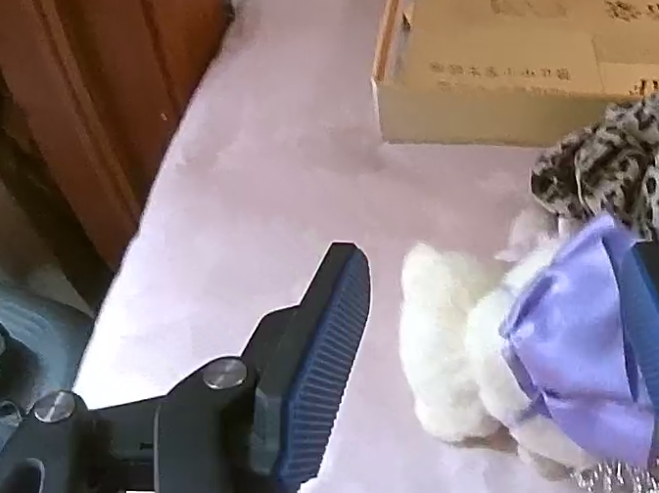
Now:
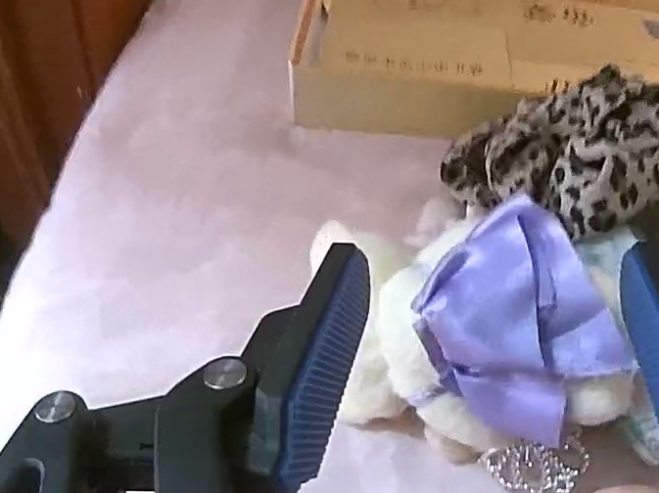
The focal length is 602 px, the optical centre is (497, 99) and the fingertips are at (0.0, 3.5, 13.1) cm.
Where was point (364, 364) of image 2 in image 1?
[453, 383]
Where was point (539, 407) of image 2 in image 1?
[628, 429]
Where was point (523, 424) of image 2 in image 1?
[612, 443]
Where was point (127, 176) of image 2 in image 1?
[215, 200]
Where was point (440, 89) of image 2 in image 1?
[528, 96]
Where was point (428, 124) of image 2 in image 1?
[518, 133]
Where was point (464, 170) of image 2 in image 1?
[555, 181]
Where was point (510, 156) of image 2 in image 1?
[600, 167]
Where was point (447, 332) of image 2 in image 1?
[534, 357]
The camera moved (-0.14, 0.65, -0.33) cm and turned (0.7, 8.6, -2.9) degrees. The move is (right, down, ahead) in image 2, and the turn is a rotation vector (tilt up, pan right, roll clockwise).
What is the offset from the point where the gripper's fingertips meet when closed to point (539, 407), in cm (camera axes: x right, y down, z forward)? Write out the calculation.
Same point in image 1: (628, 429)
Lens distortion: too large to triangulate
Depth by eye ≈ 12.5 cm
Right of the camera ≈ 0.9 cm
Down from the camera ≈ 7.1 cm
Offset = (right, down, depth) - fingertips = (0.9, 7.1, 12.5) - (0.0, 3.5, 13.1) = (0.9, 3.6, -0.6) cm
Would closing now pinch that exact spot? no
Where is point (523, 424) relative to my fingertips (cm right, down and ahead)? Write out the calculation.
Same point in image 1: (612, 443)
Lens distortion: too large to triangulate
Depth by eye ≈ 12.8 cm
Right of the camera ≈ 0.6 cm
Down from the camera ≈ 7.7 cm
Offset = (right, down, depth) - fingertips = (0.6, 7.7, 12.8) - (0.0, 3.5, 13.1) = (0.6, 4.2, -0.3) cm
Would closing now pinch that exact spot? no
